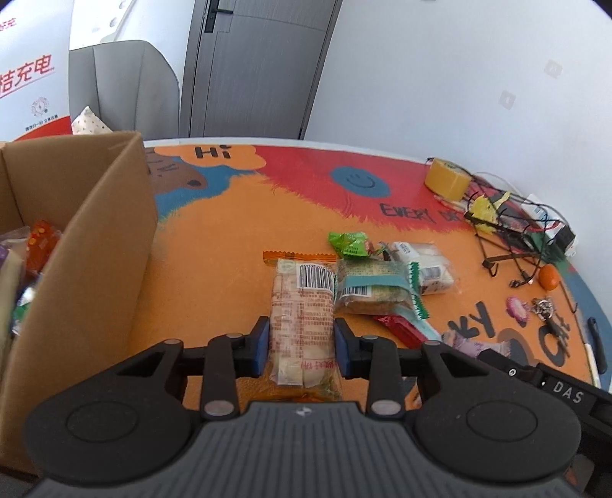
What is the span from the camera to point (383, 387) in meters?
0.07

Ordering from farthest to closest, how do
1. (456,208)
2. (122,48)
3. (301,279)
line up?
(122,48)
(456,208)
(301,279)

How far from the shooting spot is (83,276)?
0.304 ft

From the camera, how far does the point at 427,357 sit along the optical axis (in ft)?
0.28

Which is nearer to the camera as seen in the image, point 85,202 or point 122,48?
point 85,202

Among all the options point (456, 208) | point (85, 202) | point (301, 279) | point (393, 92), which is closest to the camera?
point (85, 202)

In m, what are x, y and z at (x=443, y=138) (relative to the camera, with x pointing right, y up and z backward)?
(0.499, 0.417, -0.857)

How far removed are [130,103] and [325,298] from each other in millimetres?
822

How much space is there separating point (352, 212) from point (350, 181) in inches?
3.27

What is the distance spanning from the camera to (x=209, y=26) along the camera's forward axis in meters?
1.16

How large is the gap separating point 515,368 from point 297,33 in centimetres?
190.9

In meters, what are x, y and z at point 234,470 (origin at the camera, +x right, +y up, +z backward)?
(-0.013, -0.039, -0.041)

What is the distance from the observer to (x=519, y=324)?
0.26 metres

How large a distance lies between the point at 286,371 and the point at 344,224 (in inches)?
8.41

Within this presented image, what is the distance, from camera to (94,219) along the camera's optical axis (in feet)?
0.34

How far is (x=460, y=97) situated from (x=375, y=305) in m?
0.93

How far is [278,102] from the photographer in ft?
5.51

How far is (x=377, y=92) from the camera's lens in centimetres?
114.1

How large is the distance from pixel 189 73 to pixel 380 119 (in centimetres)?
113.3

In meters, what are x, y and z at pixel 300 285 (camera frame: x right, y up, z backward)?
(-0.001, -0.015, -0.153)

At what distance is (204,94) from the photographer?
1471mm

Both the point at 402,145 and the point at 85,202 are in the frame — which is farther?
the point at 402,145

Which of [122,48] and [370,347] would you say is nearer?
[370,347]
